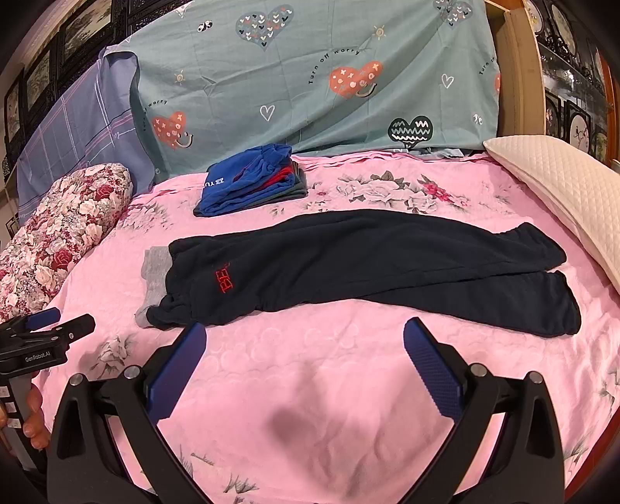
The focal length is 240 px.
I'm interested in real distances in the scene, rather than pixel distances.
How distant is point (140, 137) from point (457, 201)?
92.8 centimetres

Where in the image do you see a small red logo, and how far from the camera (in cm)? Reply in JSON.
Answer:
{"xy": [224, 280], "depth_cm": 25.9}

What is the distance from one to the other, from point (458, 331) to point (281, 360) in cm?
17.8

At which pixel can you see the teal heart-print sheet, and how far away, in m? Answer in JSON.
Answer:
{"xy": [310, 78], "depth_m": 0.533}

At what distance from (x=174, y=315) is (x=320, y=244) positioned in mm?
196

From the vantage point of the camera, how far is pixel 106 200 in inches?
21.51

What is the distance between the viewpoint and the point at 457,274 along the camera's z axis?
0.808 ft

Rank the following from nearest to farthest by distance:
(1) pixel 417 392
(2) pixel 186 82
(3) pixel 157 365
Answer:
1. (3) pixel 157 365
2. (1) pixel 417 392
3. (2) pixel 186 82

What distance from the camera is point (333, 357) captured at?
20.2cm

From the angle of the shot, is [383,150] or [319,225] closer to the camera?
[319,225]

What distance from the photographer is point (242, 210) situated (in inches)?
19.00

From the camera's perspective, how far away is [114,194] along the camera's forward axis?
22.75 inches

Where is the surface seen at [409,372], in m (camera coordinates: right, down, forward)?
(0.089, 0.103, 0.174)

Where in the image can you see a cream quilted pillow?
(562,194)

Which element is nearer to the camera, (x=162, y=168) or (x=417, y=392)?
(x=417, y=392)

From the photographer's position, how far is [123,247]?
1.513 feet

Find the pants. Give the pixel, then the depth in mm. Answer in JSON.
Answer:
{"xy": [349, 267], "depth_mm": 278}

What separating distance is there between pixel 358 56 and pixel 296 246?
1.958 feet

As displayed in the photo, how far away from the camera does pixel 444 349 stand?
7.9 centimetres

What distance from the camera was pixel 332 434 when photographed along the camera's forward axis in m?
0.14

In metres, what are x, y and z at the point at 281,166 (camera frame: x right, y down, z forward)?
(-0.054, -0.186, 0.484)
